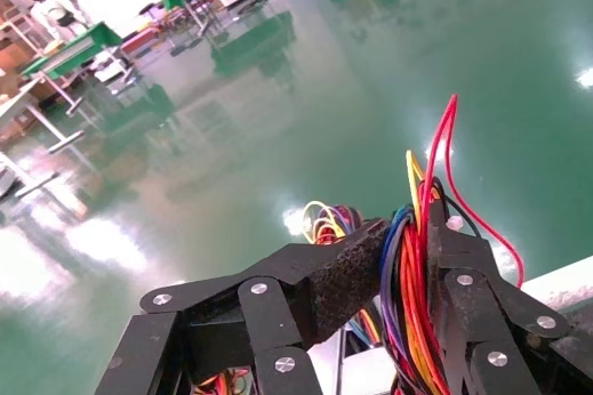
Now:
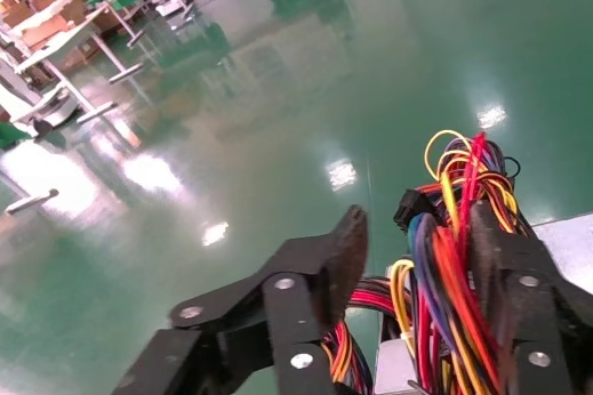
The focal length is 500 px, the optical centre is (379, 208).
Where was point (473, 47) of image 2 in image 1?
[410, 89]
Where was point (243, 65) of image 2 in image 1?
[189, 123]
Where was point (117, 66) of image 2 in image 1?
[56, 136]
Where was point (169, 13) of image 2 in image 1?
[109, 78]
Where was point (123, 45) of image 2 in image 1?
[63, 113]
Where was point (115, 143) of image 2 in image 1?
[59, 213]
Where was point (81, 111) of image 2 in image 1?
[20, 184]
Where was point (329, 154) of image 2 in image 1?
[282, 202]
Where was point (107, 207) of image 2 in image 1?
[53, 280]
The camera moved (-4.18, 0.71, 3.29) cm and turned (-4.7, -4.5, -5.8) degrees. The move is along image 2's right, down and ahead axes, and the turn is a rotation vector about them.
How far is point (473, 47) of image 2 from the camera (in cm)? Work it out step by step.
Same point in image 1: (410, 89)
Lens distortion: small
Without the rotation = (410, 89) rotated by (4.7, 4.5, 5.8) degrees = (465, 49)
Disparity in x = 465 - 473 = -8 px, too small to triangulate
Depth by eye ≈ 265.2 cm
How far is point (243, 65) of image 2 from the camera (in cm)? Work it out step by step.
Same point in image 1: (189, 123)
Lens distortion: small
Without the rotation = (189, 123) rotated by (4.7, 4.5, 5.8) degrees = (241, 66)
Disparity in x = 241 - 243 = -2 px, too small to triangulate
Depth by eye ≈ 406.7 cm
